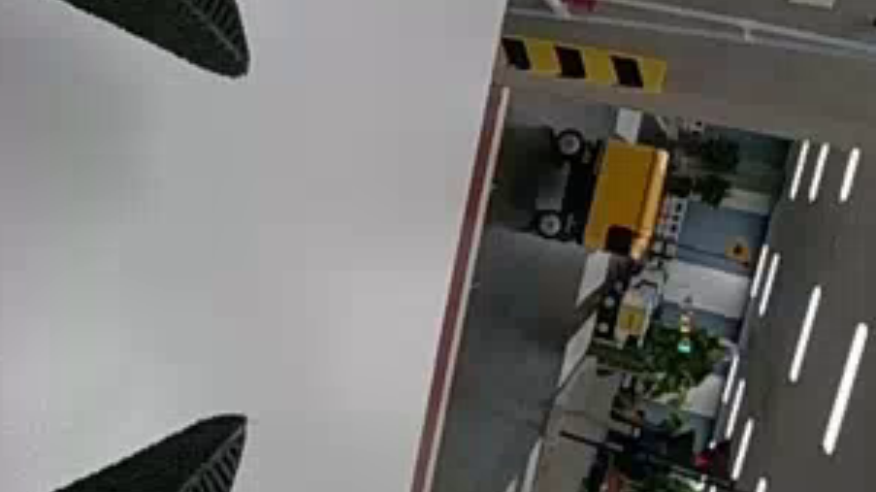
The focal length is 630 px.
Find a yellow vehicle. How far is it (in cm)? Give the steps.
Location: (603, 216)
Endpoints: (589, 248), (616, 141)
Span in the image = √((616 - 589)² + (248 - 141)²) = 110 px
True span ≈ 71.3 cm
Depth = focal length · true span / span in the image = 630 · 71.3 / 110 = 408.4 cm
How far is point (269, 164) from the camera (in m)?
0.303
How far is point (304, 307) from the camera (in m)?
0.359
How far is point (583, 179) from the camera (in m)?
4.258
